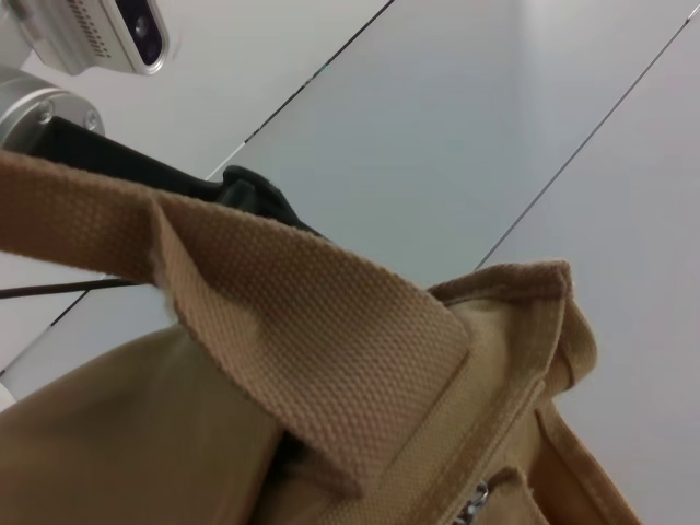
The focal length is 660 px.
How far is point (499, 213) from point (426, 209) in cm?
8.5

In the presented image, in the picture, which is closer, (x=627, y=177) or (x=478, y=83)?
(x=627, y=177)

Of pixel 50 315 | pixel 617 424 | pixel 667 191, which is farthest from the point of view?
pixel 50 315

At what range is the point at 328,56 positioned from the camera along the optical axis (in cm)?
96.8

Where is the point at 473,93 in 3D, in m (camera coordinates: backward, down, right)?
(-0.855, -0.219, 0.148)

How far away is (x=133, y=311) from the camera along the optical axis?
79.8 centimetres

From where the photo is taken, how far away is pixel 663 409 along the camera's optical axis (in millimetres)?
579

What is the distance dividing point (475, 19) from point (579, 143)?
0.28m

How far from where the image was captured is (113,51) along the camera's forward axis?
14.03 inches

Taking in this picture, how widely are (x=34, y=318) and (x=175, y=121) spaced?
0.29 metres

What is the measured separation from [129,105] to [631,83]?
59.4 cm

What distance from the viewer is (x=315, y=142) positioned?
2.906ft

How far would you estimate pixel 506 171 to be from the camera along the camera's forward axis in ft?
2.52

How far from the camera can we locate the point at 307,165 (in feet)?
2.84

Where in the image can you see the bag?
[307,329]

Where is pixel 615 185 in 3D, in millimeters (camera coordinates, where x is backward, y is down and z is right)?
(-718, -85, 277)

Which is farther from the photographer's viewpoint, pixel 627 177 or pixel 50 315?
pixel 50 315

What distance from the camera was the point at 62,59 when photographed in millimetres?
366
